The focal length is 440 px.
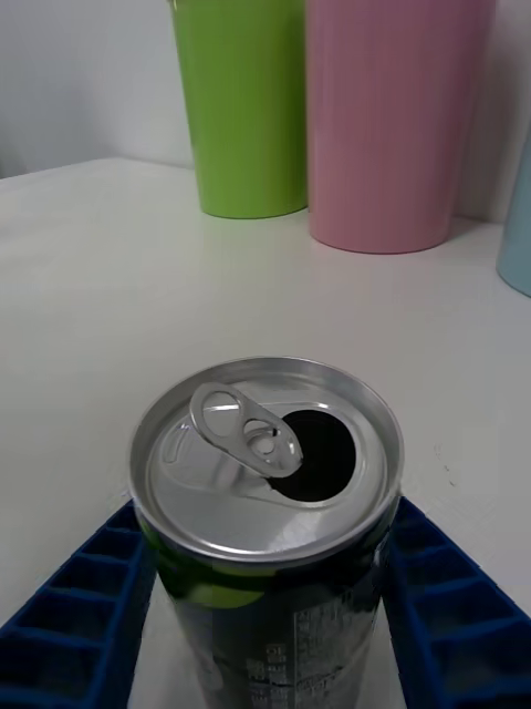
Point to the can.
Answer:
[267,489]

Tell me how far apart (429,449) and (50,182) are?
32.56 inches

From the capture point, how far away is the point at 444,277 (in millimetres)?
374

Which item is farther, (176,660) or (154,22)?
(154,22)

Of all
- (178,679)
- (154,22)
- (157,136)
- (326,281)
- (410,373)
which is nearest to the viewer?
(178,679)

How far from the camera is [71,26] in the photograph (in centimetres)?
81.8

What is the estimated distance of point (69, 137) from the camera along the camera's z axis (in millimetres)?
1018

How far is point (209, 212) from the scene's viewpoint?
55.4cm

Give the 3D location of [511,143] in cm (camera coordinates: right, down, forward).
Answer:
(25.3, -21.6, 43.4)

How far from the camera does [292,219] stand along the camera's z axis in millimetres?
524

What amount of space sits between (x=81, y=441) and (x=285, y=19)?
43.5 cm

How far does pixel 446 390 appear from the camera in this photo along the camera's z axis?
250 mm

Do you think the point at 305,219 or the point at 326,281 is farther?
the point at 305,219

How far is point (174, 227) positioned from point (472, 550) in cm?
46.3

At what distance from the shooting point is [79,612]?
9.1 cm

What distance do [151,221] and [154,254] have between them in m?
0.121

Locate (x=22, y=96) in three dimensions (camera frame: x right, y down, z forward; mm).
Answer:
(-595, -651, 1073)

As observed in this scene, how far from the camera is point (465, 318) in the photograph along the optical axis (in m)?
0.315
